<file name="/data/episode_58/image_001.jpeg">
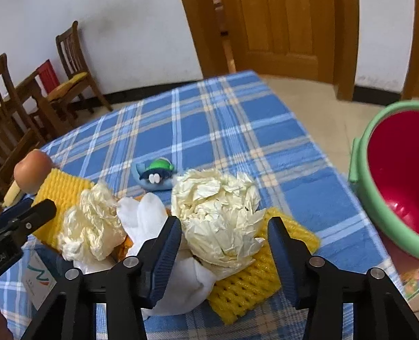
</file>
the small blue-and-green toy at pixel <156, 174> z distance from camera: 7.4 in
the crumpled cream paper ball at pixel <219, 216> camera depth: 4.5 in
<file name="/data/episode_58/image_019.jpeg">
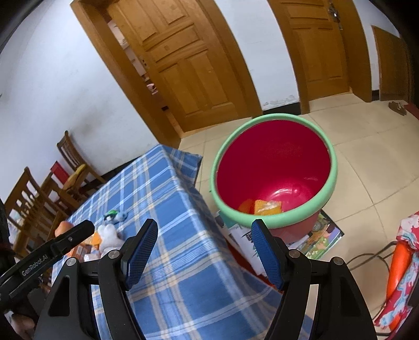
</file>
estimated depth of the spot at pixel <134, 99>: 45.9 in
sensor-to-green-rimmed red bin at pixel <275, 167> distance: 16.6 in
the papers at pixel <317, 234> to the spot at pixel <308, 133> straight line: 11.0 in
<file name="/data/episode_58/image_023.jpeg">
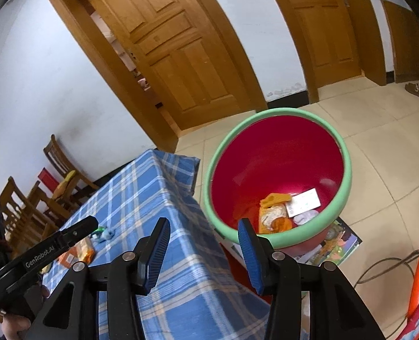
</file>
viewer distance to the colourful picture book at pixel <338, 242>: 12.6 in
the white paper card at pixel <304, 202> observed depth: 15.6 in
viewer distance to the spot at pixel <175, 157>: 21.2 in
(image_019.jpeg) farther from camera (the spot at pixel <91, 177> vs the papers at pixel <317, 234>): the spot at pixel <91, 177>
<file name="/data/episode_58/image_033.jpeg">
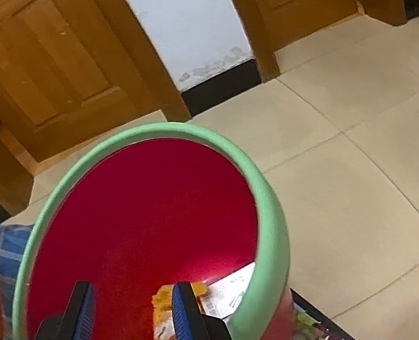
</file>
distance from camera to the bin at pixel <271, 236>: 7.2 in
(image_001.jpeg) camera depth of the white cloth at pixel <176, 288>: 3.9 in
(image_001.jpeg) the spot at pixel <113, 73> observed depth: 60.4 in
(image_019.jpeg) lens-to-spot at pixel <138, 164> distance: 18.0 in
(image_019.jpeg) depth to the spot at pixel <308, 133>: 10.8 in
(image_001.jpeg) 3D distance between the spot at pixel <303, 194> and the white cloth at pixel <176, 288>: 4.9 in
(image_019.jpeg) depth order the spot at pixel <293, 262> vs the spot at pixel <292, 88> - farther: the spot at pixel <292, 88>
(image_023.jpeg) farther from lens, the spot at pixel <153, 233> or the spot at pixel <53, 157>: the spot at pixel <53, 157>
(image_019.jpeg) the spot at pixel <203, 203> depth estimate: 16.3 in
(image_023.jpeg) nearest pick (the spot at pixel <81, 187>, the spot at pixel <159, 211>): the spot at pixel <159, 211>
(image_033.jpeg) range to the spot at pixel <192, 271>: 16.5 in
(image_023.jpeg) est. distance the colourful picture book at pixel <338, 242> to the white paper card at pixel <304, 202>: 5.6 in
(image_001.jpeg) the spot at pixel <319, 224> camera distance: 5.7 in
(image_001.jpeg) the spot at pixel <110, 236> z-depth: 5.0 in
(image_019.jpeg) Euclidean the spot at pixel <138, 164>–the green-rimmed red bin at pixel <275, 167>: 15.6 in
